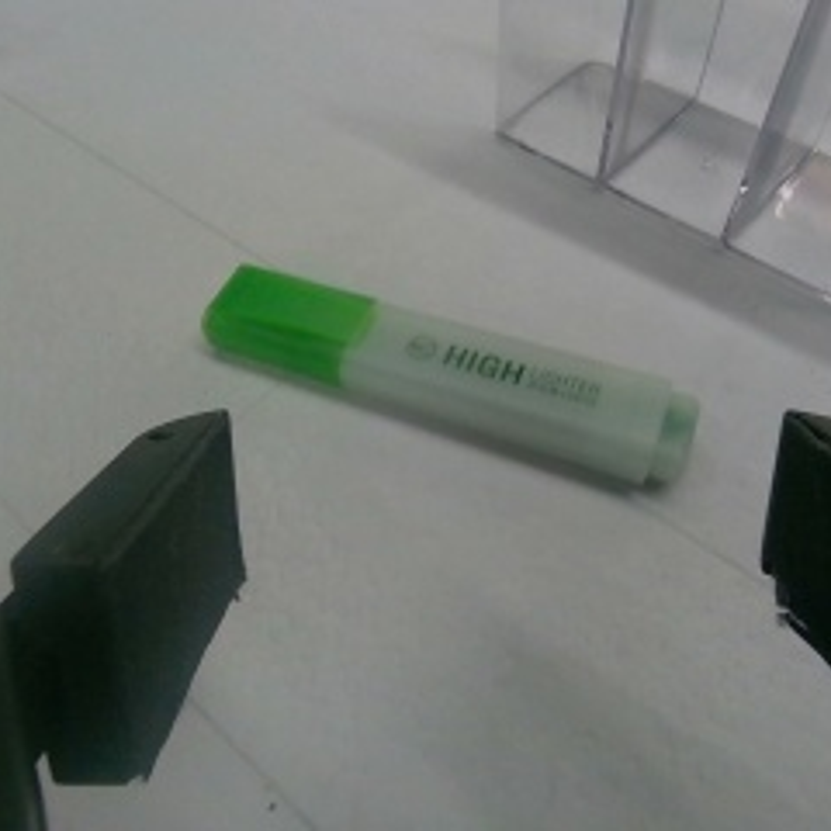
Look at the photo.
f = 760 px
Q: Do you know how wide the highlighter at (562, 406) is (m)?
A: 0.024 m.
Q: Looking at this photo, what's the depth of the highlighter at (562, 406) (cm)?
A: 16.8 cm.
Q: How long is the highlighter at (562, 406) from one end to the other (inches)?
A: 4.7 in.
